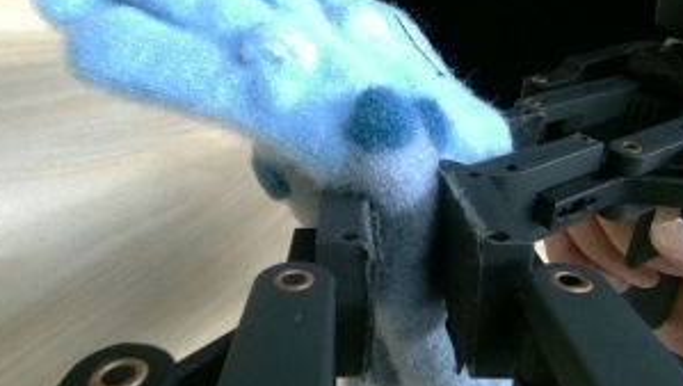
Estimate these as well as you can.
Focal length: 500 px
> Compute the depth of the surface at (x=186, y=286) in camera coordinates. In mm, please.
Around 205 millimeters.
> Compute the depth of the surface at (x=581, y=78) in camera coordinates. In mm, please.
Around 173 millimeters.
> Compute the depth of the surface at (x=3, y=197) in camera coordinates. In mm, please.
Around 173 millimeters.
